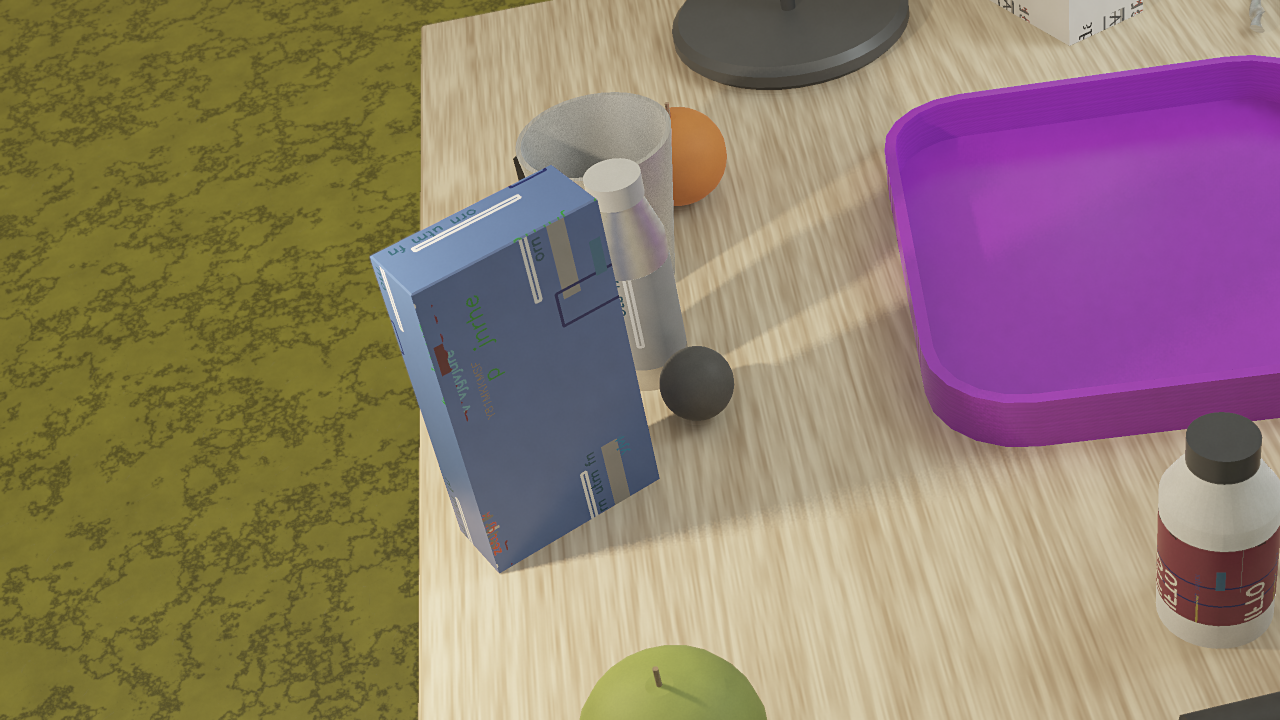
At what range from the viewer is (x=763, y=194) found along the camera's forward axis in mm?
1100

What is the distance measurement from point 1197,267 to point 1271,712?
1.060ft

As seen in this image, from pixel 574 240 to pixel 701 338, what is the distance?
20.6 centimetres

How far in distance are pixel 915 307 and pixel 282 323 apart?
59.49 inches

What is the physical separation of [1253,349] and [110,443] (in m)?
1.61

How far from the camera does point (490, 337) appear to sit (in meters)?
0.81

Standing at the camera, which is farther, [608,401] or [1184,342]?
[1184,342]

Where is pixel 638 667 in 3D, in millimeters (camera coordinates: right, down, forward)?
(-1, 126, 730)

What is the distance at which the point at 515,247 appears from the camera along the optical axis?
0.79 m

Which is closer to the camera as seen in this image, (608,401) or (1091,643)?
(1091,643)

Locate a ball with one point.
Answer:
(696, 383)

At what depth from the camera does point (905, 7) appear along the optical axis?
3.988ft

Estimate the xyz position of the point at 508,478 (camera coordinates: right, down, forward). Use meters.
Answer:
(-0.064, 0.057, 0.859)

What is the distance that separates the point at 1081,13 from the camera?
1159 millimetres

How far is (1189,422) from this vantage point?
2.892 ft

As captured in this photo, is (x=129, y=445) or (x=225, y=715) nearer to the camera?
(x=225, y=715)

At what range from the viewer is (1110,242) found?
3.287 feet

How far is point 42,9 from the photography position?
3177 mm
